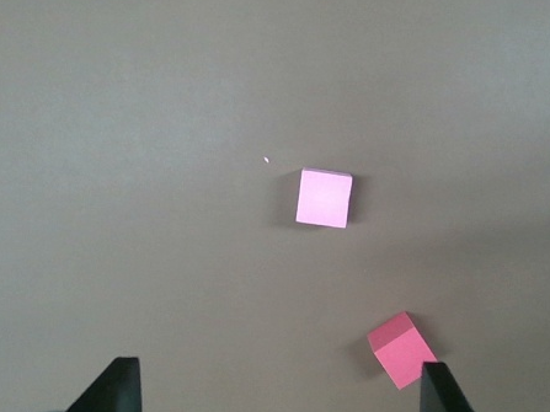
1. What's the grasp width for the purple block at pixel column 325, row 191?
Close to 6cm.
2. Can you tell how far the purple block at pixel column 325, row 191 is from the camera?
About 56cm from the camera.
